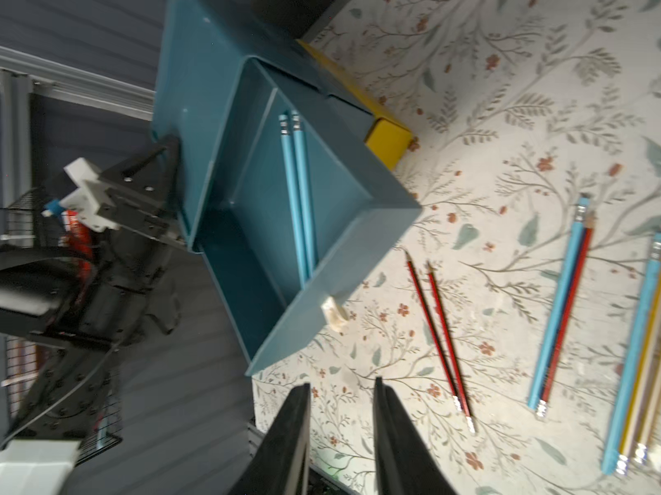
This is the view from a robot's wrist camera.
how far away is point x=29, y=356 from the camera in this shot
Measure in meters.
~0.481 meters.
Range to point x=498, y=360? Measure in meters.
~0.283 meters.
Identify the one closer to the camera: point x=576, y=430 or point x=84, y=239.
Point x=576, y=430.
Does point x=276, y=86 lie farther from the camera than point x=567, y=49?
Nope.
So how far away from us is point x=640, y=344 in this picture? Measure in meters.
~0.205 meters.
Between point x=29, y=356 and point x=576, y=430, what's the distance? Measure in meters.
~0.750 meters.
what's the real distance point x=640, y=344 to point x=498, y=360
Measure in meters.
~0.109 meters.
